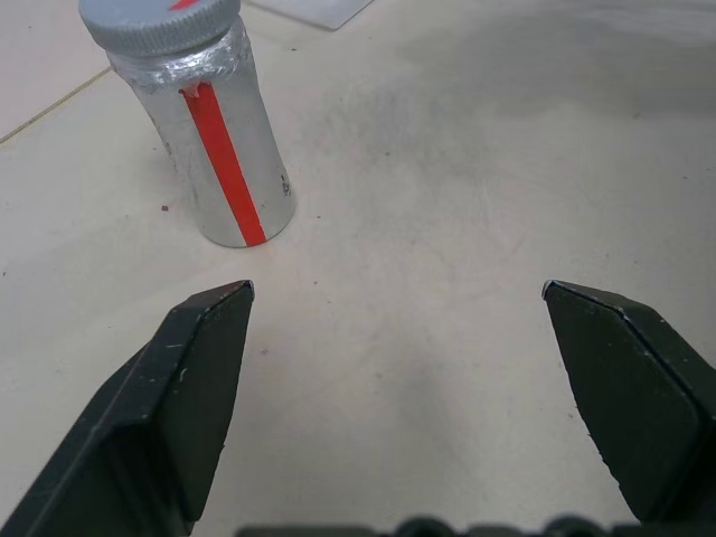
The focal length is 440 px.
**Question:** Let me know the depth of pixel <392, 27>. I need it in cm. Use a full sentence.
**Answer:** In this image, the depth of pixel <392, 27> is roughly 30.8 cm.

**Question:** How far is pixel <434, 465> from me, looking through this camera, in cm? Use a full sentence.
**Answer:** In this image, the depth of pixel <434, 465> is roughly 15.4 cm.

**Question:** Has pixel <35, 228> got more than 11 cm of space between it and the camera? Reply YES or NO.
**Answer:** YES

**Question:** closer to camera: pixel <496, 471> or pixel <328, 199>? Use a full sentence.
**Answer:** Depth-wise, of pixel <496, 471> and pixel <328, 199>, the nearer is pixel <496, 471>.

**Question:** Pixel <93, 327> — depth, in cm? Use a full sentence.
**Answer:** Along the camera's viewing axis, pixel <93, 327> is 19.4 cm out.

**Question:** Kindly provide the distance between pixel <31, 497> and pixel <35, 228>. I need it in cm. Use a full sentence.
**Answer:** The real-world distance between pixel <31, 497> and pixel <35, 228> is approximately 22.6 cm.

**Question:** Compute the depth of pixel <31, 497> in camera coordinates. I need it in cm. Use a full sentence.
**Answer:** Pixel <31, 497> sits 5.2 cm from the camera.

